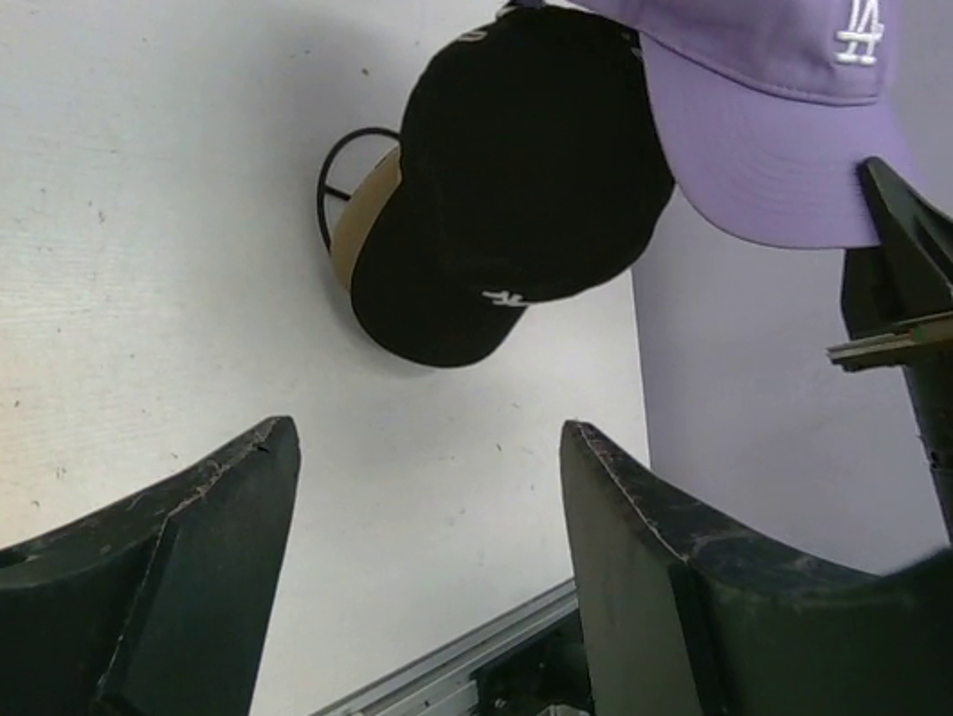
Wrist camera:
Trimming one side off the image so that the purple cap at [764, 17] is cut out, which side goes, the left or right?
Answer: right
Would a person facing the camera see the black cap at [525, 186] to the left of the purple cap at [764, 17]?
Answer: no
